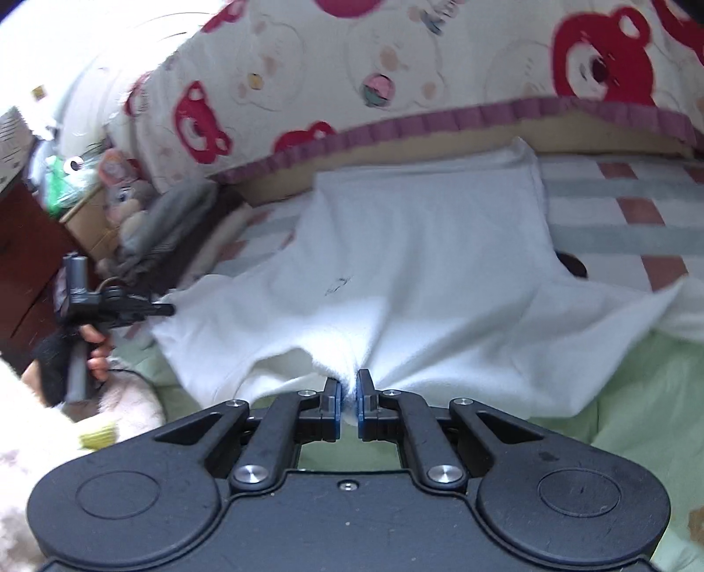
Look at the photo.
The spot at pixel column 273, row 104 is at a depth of 626 millimetres.
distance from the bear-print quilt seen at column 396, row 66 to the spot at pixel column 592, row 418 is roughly 609 millimetres
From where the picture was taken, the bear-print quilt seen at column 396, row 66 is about 483 millimetres away.
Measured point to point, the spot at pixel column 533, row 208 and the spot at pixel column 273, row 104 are 582 millimetres apart.
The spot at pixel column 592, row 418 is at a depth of 198 millimetres.
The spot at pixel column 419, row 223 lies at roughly 503 millimetres from the camera.
